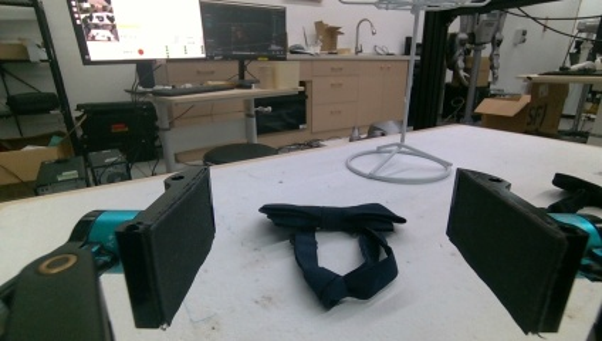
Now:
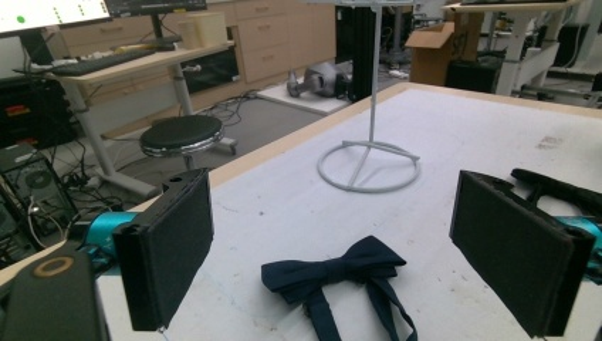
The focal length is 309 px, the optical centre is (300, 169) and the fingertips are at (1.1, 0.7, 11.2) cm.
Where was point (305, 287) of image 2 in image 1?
[296, 219]
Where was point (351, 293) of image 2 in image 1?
[343, 240]
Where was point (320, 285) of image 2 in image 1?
[313, 225]
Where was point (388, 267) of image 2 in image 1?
[385, 222]
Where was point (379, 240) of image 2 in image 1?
[384, 206]
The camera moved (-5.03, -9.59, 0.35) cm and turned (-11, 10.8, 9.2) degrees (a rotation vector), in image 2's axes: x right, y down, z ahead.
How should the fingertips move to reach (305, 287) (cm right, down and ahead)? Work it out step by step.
Match in image 1: (296, 219)
Lens distortion: small
Corrected for the turn = (296, 219) rotated by (11, -10.8, -9.2) degrees = (241, 164)
Shift in y = 164 − 287 = -123 px
Pixels from centre = 164 − 169 = -5 px
Depth = (focal length × move down − pixels from centre × move ahead) / shift = (309 × (-9.59) − (-5) × 0.35) / (-123) = (-2963.31 − (-1.75)) / (-123) = -2961.56 / (-123) = 24.1 cm
Right of the camera = (x − centre x) × depth / focal length = (305 − 300) × 24.1 / 309 = 0.4 cm
Down from the camera = (y − centre y) × depth / focal length = (287 − 169) × 24.1 / 309 = 9.2 cm
Offset = (right, down, depth) − fingertips = (0.4, 9.2, 24.1) − (1.1, 0.7, 11.2) = (-0.7, 8.5, 12.9) cm
Between the fingers? no
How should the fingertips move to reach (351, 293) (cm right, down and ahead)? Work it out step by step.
Match in image 1: (343, 240)
Lens distortion: small
Corrected for the turn = (343, 240) rotated by (11, -10.8, -9.2) degrees = (290, 176)
Shift in y = 176 − 293 = -117 px
Pixels from centre = 176 − 169 = 7 px
Depth = (focal length × move down − pixels from centre × move ahead) / shift = (309 × (-9.59) − 7 × 0.35) / (-117) = (-2963.31 − 2.45) / (-117) = -2965.76 / (-117) = 25.3 cm
Right of the camera = (x − centre x) × depth / focal length = (351 − 300) × 25.3 / 309 = 4.2 cm
Down from the camera = (y − centre y) × depth / focal length = (293 − 169) × 25.3 / 309 = 10.2 cm
Offset = (right, down, depth) − fingertips = (4.2, 10.2, 25.3) − (1.1, 0.7, 11.2) = (3.1, 9.5, 14.1) cm
Between the fingers? no
